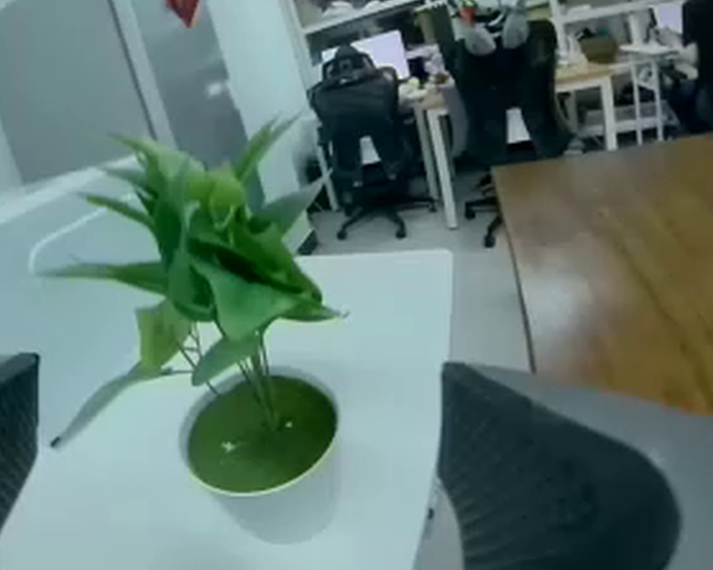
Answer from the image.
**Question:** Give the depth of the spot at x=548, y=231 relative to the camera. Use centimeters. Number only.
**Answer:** 63.2

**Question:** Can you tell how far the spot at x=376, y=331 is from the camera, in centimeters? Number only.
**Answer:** 48.0

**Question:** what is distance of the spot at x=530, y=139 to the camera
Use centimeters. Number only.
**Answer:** 179.0

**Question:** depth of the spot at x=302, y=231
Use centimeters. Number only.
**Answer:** 246.6

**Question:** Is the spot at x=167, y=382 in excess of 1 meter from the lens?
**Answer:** no

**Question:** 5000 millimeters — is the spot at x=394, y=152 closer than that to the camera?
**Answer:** yes

